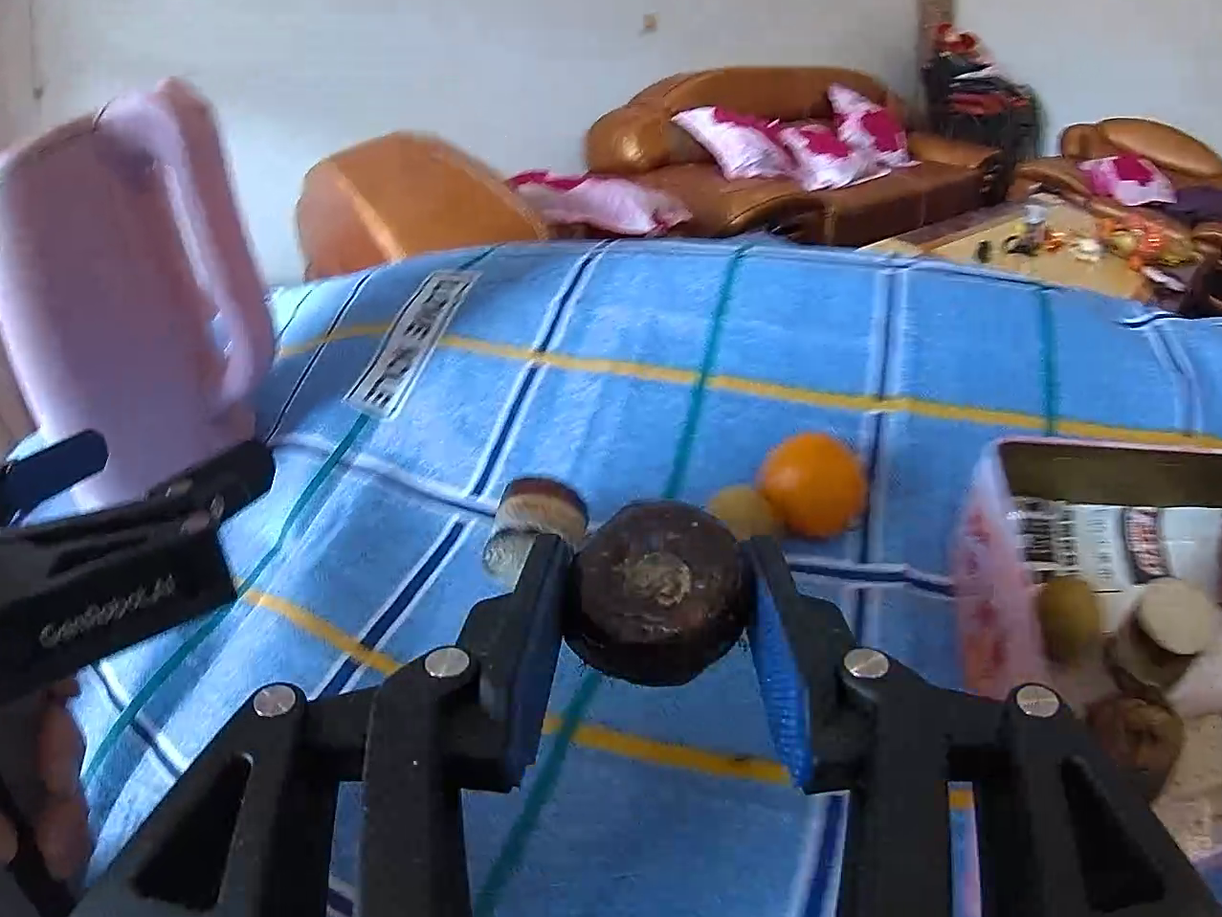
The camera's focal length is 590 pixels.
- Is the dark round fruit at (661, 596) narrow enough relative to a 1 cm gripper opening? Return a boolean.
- False
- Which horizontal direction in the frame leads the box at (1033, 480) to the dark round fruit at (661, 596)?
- Left
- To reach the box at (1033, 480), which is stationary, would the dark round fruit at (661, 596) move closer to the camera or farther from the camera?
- Farther
